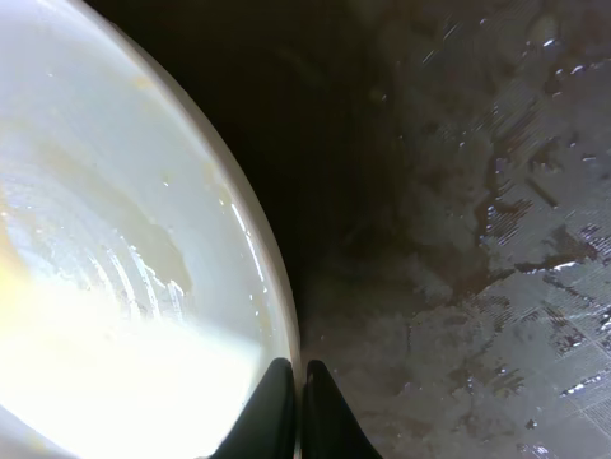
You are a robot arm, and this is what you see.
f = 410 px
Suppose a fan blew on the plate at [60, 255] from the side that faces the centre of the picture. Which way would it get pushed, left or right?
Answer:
left
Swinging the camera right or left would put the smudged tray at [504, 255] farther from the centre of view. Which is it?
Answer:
left
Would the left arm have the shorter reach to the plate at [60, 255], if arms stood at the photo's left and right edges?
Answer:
yes
